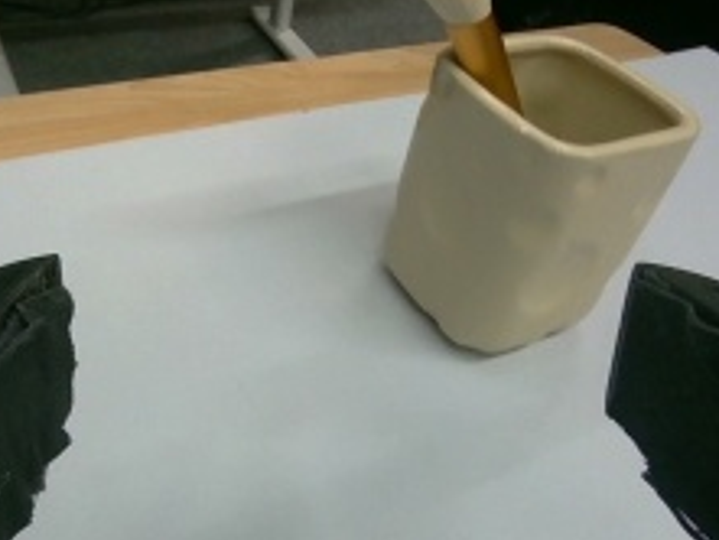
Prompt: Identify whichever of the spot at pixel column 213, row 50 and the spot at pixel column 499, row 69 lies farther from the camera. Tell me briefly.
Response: The spot at pixel column 213, row 50 is deeper.

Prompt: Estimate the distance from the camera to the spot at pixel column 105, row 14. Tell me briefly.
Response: I'd estimate 186.7 cm.

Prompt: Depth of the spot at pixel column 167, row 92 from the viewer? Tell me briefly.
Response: It's roughly 46.6 cm from the lens.

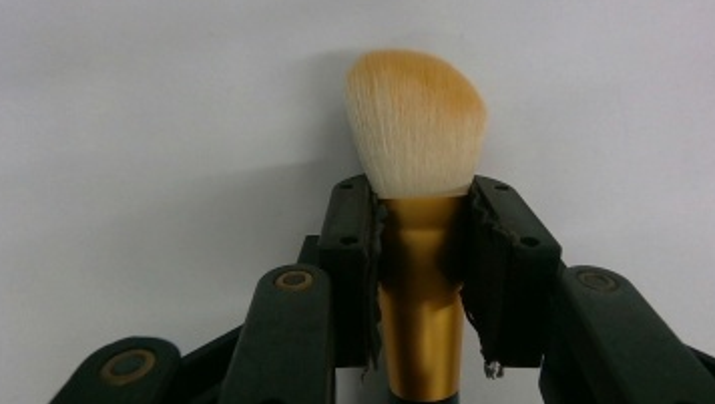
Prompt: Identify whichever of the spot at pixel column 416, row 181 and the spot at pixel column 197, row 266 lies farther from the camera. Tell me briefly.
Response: The spot at pixel column 197, row 266 is deeper.

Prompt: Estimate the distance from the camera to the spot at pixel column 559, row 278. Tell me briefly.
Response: I'd estimate 6.9 cm.

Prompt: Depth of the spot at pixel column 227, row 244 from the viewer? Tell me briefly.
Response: It's roughly 12.0 cm from the lens.

